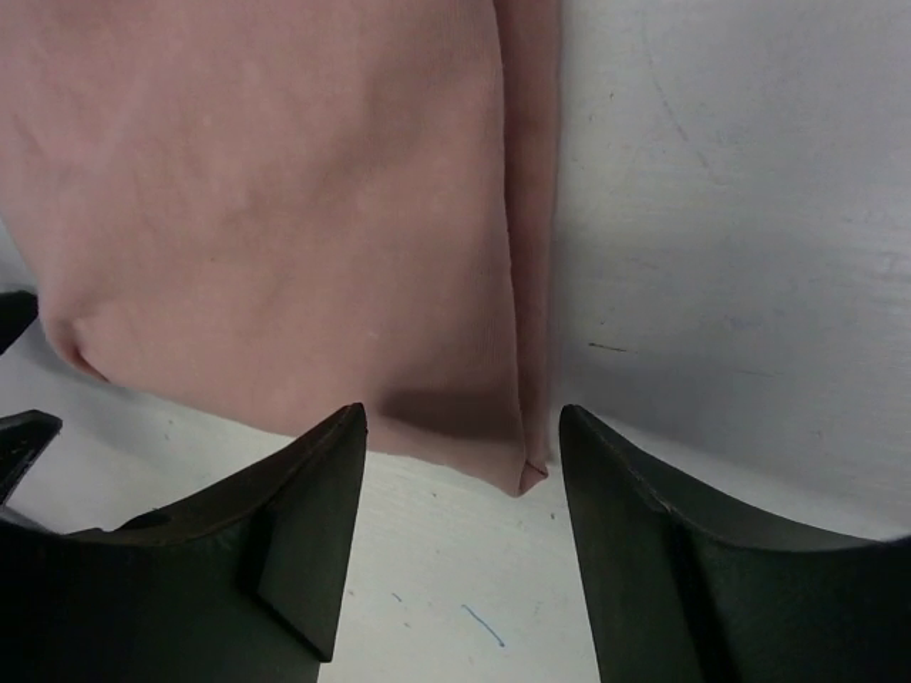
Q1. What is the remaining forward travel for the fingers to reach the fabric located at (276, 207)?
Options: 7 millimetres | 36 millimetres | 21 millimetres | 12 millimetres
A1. 36 millimetres

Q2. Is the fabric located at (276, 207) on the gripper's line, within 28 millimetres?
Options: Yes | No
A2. No

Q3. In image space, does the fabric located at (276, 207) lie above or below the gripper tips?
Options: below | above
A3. above

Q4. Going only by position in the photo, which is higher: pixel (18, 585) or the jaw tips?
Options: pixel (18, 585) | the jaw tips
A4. the jaw tips

